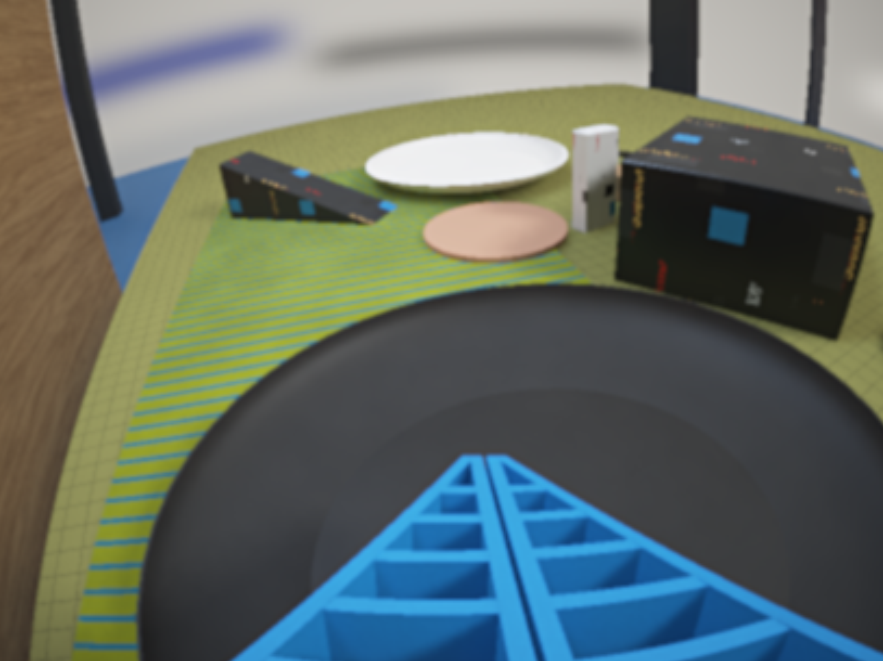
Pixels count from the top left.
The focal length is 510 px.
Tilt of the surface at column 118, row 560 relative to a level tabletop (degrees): 0
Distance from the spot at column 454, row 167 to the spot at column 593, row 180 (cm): 19
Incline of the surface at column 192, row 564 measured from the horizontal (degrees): 34
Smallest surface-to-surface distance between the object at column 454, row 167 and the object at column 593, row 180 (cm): 7
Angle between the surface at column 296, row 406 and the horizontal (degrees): 32
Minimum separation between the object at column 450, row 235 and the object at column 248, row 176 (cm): 5
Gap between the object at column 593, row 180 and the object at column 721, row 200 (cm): 3
